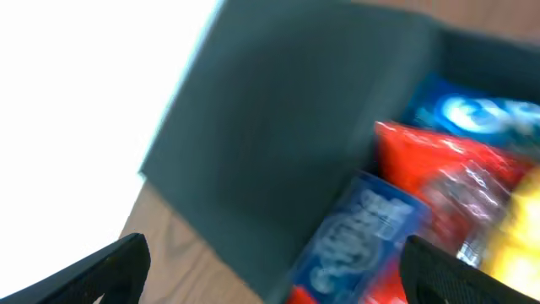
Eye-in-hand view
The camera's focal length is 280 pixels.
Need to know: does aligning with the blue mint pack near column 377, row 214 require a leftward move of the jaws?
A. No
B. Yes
A

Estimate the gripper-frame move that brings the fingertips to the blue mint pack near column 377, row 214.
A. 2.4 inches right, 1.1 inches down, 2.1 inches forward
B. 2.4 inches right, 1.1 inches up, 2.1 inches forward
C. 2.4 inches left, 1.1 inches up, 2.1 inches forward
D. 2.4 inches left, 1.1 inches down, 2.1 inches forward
A

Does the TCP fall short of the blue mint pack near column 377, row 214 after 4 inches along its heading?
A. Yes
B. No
B

